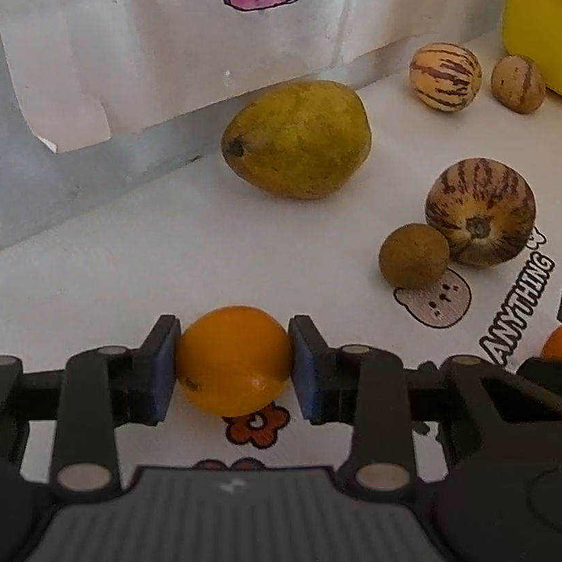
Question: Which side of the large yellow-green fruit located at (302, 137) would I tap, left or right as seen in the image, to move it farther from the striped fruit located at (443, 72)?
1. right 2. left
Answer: 1

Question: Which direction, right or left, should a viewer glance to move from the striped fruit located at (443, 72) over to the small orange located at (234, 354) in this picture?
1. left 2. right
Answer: 1

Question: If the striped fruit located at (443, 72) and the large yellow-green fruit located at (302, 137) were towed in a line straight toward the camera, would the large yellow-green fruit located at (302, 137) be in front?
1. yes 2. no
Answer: 1

